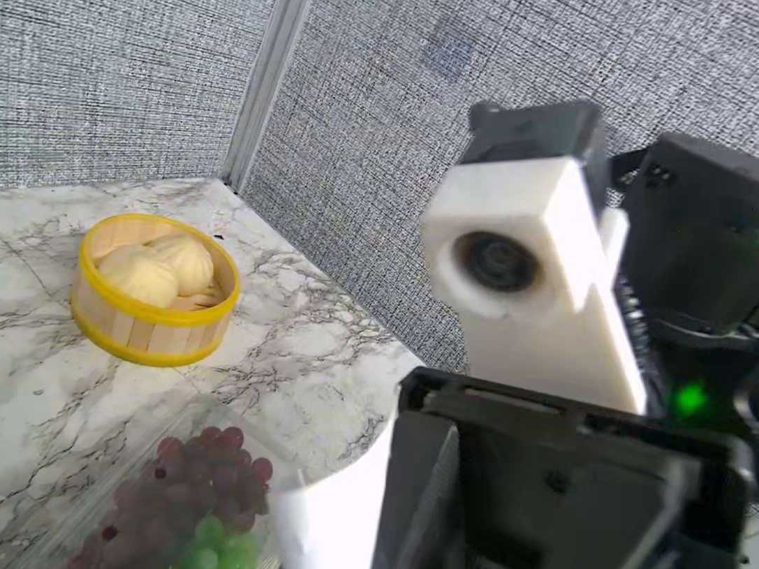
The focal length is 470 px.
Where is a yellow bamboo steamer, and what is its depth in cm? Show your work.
Pixel: (151, 335)
Edges: (78, 266), (229, 316)
Span in the image = sqrt((229 - 78)**2 + (316 - 266)**2) = 159 px
Physical span ~ 14.3 cm
Depth = focal length * physical span / span in the image = 470 * 14.3 / 159 = 42.3 cm
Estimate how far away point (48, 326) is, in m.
0.434
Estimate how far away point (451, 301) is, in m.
0.124
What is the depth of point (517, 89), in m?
0.606
